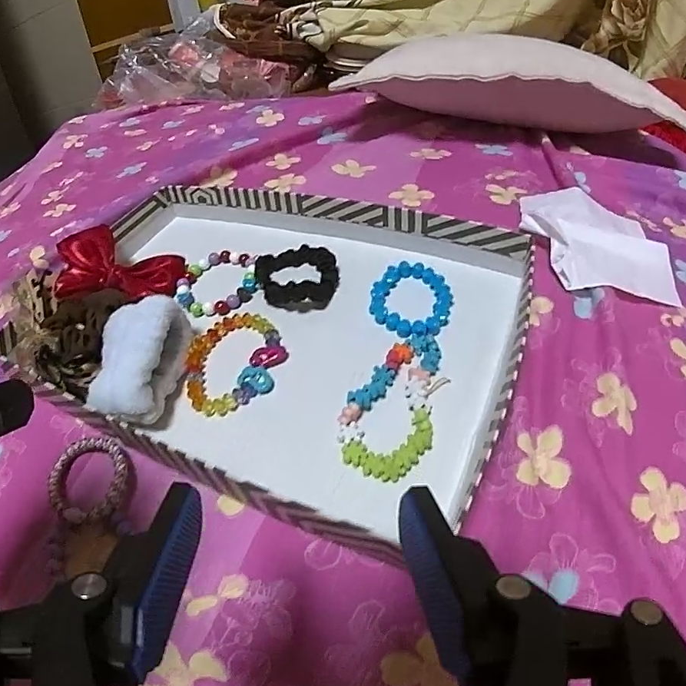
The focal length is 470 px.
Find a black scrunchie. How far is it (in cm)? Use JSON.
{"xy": [280, 294], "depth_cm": 31.2}
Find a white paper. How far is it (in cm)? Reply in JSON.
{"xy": [600, 245], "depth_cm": 29.0}
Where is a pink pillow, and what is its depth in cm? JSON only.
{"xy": [493, 79], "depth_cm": 38.9}
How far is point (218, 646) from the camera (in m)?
0.181
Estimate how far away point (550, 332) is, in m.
0.270
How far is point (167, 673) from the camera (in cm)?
17.4
